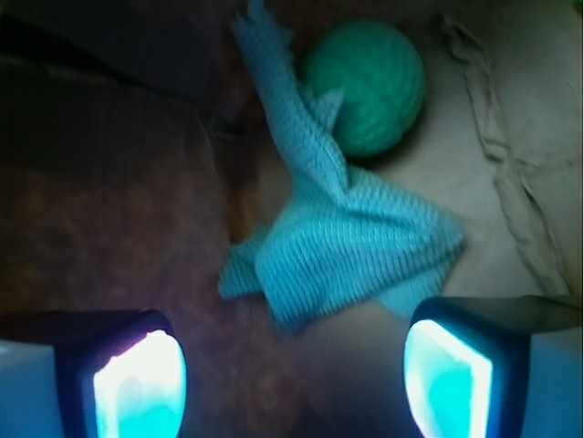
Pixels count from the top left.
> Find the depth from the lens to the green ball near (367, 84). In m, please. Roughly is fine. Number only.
0.09
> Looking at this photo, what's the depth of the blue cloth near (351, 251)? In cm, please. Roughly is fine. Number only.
9
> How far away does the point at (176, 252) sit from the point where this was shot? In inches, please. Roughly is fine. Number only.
4
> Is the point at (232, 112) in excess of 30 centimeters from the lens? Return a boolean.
false
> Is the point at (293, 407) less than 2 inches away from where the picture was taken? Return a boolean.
false
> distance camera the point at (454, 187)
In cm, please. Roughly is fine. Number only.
10
